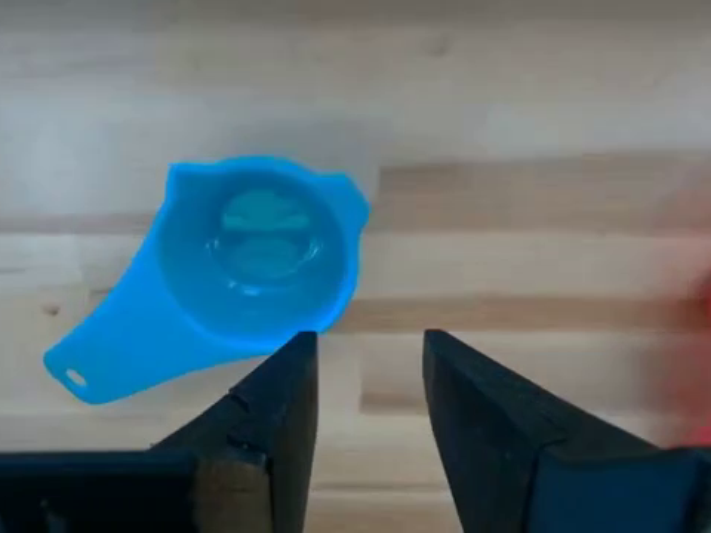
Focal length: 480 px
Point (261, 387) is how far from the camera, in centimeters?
7.5 cm
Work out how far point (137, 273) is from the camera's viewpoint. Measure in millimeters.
152 mm
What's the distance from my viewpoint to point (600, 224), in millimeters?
190 mm
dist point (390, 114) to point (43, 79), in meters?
0.121 m
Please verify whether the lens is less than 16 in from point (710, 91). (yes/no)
Yes
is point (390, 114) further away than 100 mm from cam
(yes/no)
Yes
